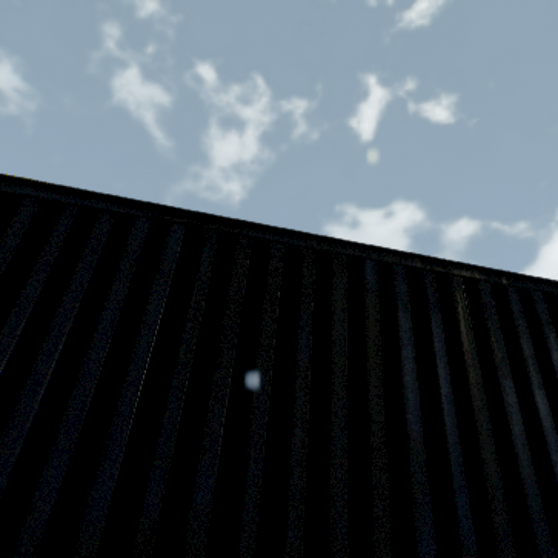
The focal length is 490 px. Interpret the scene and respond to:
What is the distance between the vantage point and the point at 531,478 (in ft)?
12.0

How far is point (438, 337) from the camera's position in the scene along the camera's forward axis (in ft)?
13.9

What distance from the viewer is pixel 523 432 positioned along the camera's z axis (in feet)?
12.7

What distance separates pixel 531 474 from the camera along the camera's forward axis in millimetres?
3669

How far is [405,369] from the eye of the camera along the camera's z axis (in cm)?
400

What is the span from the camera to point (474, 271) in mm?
4775

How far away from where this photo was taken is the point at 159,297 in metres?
3.99
